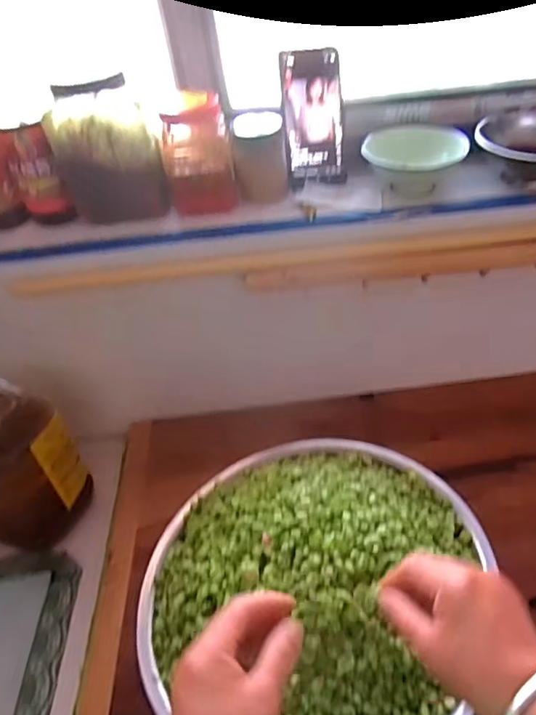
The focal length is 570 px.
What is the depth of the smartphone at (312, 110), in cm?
72.4
